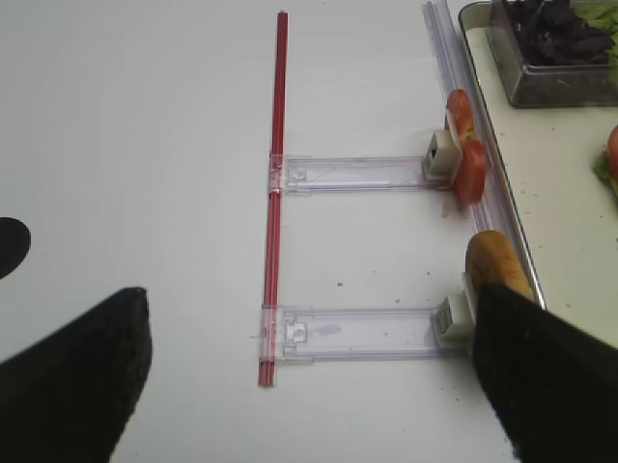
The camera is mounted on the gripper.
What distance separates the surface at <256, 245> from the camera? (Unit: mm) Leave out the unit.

368

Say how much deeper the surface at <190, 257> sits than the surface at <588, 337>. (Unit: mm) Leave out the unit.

274

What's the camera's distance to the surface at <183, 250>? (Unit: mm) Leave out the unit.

367

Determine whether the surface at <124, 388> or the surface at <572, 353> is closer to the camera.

surface at <572, 353>

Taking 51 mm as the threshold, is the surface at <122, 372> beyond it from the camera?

yes

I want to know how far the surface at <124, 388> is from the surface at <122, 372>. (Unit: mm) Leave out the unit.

4

